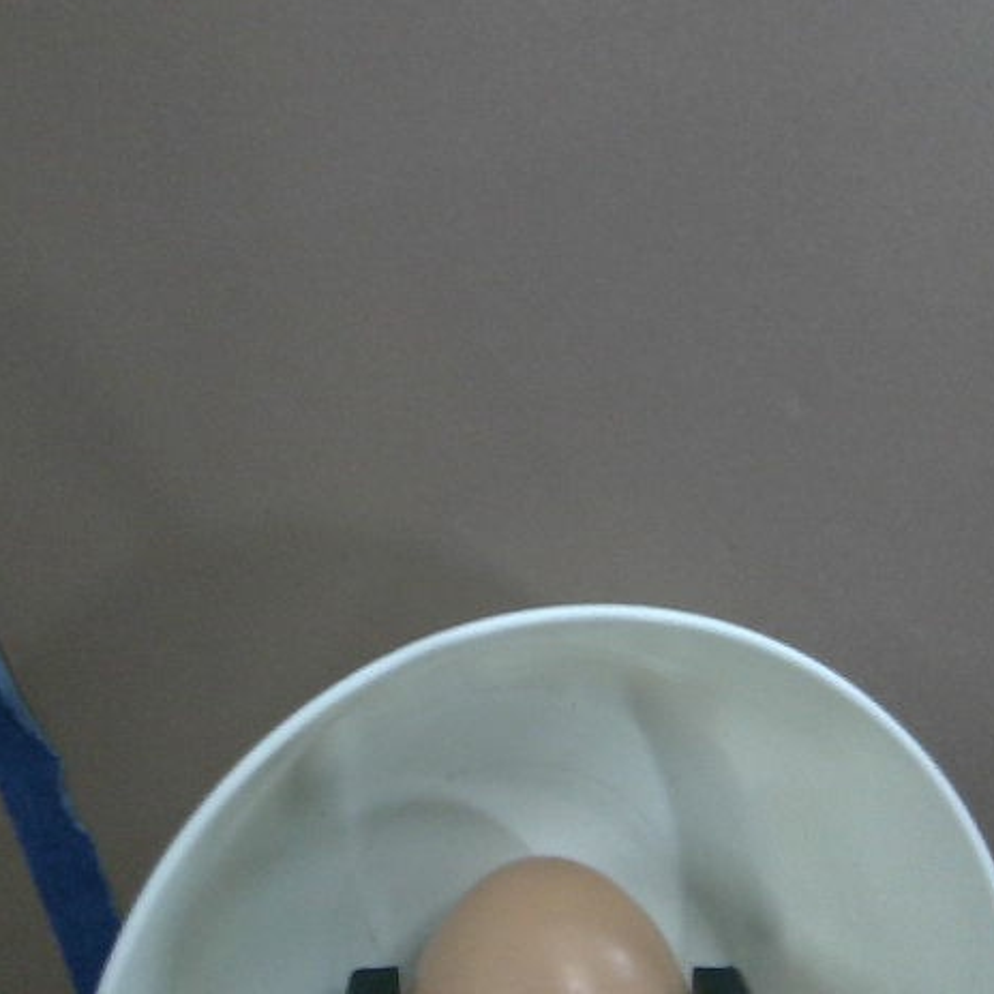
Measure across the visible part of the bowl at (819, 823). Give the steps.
Physical size ≈ 10.2 cm
Edge pixels: (206, 800), (958, 800)
Size in pixels = 958 - 206 = 752 px
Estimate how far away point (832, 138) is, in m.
0.181
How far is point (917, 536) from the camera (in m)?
0.183
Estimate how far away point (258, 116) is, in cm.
16.3
